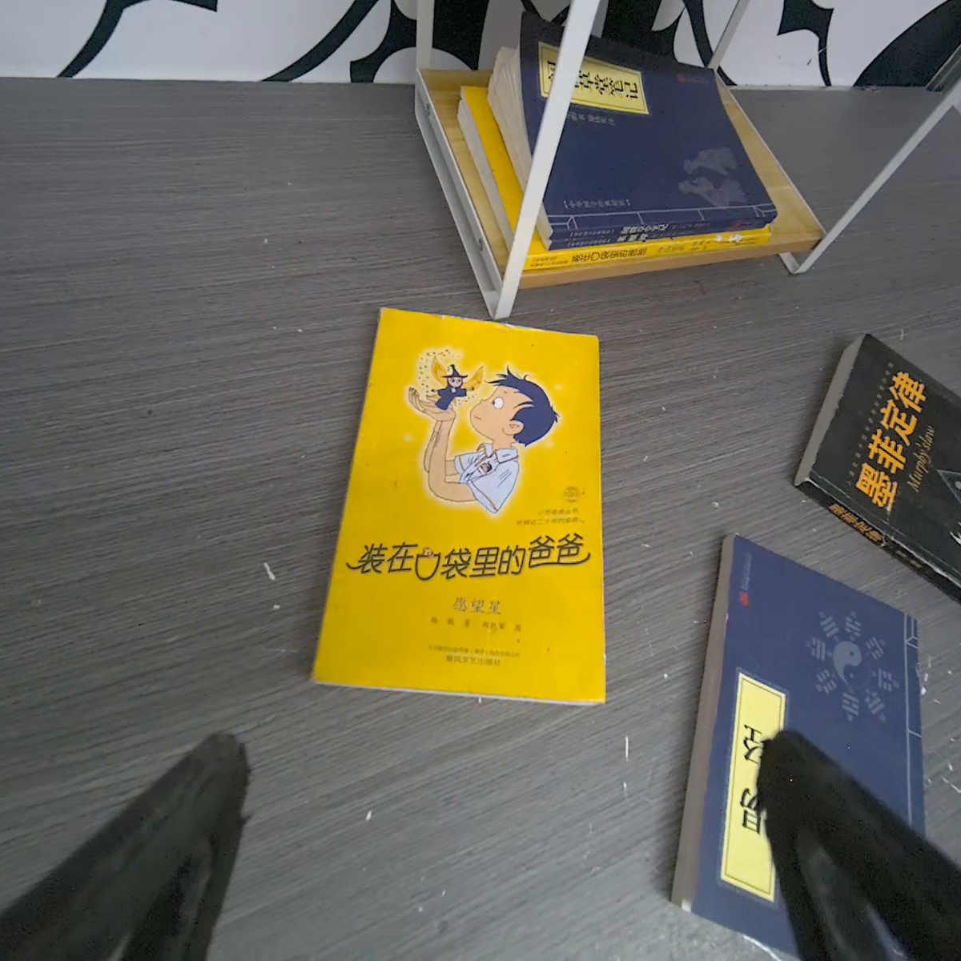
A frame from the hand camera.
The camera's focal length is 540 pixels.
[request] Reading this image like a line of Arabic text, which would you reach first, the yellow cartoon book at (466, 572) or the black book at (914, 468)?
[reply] The black book.
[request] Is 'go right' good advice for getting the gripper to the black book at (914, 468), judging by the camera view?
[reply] Yes.
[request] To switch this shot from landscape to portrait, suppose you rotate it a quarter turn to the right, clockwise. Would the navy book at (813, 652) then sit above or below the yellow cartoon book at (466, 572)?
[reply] Below.
